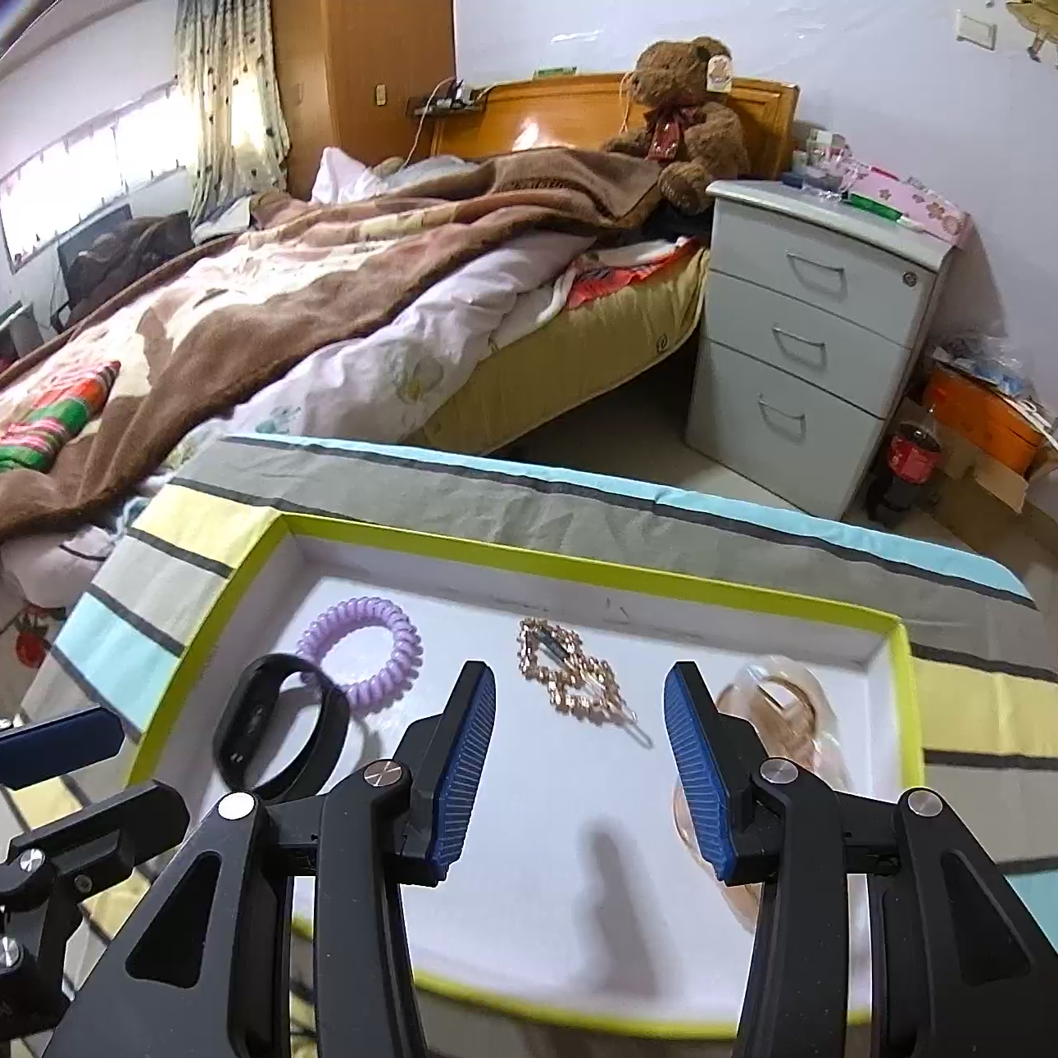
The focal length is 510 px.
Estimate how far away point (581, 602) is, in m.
0.202
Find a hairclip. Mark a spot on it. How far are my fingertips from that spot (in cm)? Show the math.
Where the fingertips would meet: at (579, 690), depth ≈ 12.9 cm
Hairclip: at (572, 673), depth ≈ 18.8 cm
Forward = object depth - fingertip depth = 18.8 - 12.9 = 5.9 cm
Right of the fingertips ≈ -0.2 cm
Down from the fingertips ≈ 1.0 cm
Total distance = √(forward² + right² + down²) = √(5.9² + (-0.2)² + 1.0²) = 6.0 cm
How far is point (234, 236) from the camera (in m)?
1.191
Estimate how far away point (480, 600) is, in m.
0.212
